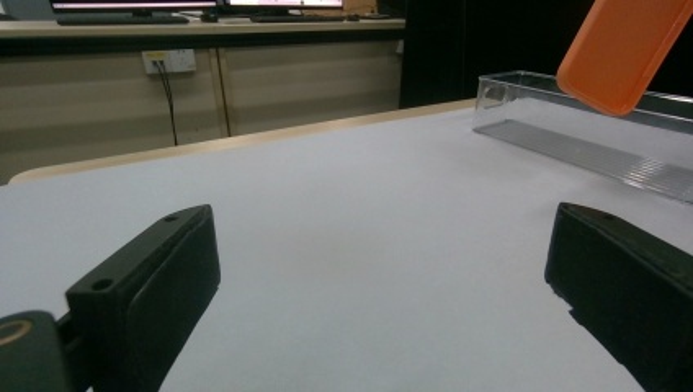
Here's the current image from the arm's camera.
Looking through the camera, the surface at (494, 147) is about 44 centimeters away.
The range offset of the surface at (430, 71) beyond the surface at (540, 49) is 36 centimeters.
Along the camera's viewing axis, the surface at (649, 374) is 7 centimeters out.
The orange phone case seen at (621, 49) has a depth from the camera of 29 centimeters.
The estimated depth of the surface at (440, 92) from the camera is 157 centimeters.
